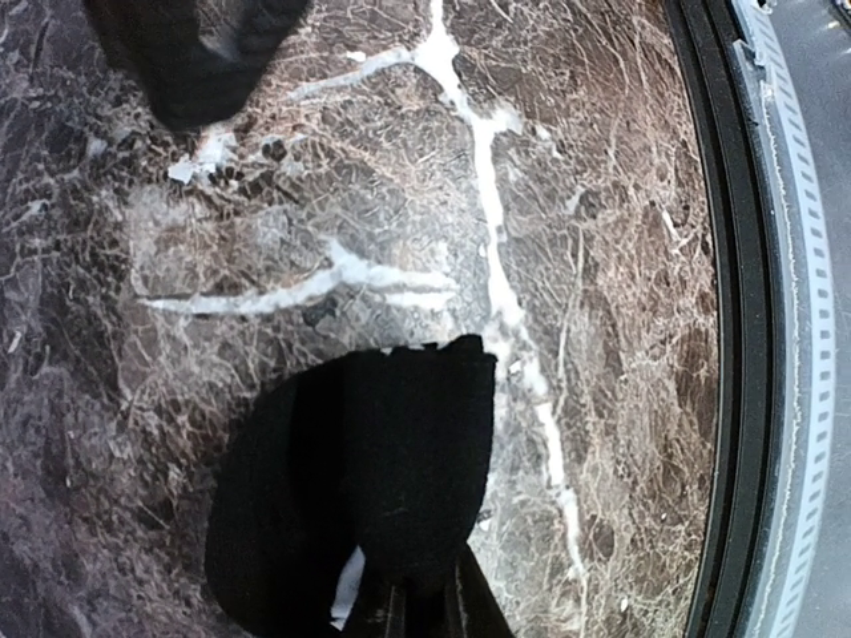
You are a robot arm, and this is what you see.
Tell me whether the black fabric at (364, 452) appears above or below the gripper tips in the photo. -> Above
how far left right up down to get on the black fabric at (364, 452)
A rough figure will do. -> Left by 12 millimeters; up by 27 millimeters
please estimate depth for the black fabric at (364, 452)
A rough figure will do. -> 89 millimeters
